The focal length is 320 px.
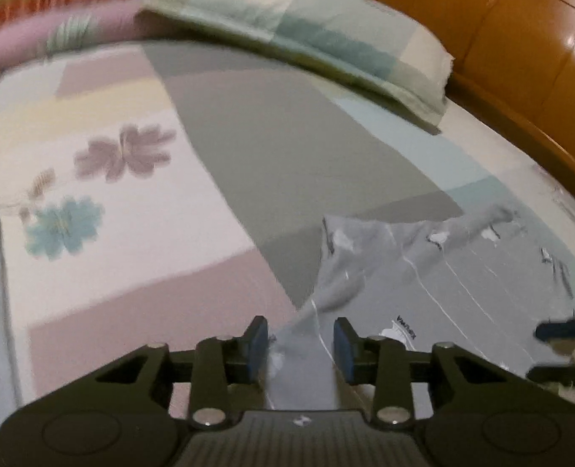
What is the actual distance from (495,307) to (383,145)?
249 millimetres

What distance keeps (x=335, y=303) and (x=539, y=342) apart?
8.19 inches

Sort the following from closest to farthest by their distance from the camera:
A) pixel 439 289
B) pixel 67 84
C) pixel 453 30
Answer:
1. pixel 439 289
2. pixel 67 84
3. pixel 453 30

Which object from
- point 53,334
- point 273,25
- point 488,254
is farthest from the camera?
point 273,25

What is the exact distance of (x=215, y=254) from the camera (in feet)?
0.70

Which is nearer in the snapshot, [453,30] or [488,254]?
[488,254]

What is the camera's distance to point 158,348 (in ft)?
0.30

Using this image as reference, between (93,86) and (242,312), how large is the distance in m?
0.43

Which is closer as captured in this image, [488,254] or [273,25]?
[488,254]

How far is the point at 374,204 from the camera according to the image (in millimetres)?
287

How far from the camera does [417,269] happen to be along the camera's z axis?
0.23 m

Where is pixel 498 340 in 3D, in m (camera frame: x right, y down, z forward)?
(0.172, 0.086, 0.200)

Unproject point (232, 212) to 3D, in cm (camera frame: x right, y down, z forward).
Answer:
(-4.3, -1.7, 24.4)

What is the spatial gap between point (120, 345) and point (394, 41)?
59.1cm

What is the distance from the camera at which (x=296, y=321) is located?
182 millimetres

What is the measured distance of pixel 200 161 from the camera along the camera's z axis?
283 millimetres

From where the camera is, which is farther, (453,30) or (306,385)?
(453,30)

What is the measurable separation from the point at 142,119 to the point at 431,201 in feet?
1.12

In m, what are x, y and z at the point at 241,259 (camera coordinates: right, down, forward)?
(-0.032, 0.018, 0.214)

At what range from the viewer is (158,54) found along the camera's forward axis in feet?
1.67

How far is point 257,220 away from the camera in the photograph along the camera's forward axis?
0.795 feet

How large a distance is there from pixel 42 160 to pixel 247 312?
269 millimetres

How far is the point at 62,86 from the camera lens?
1.205 ft
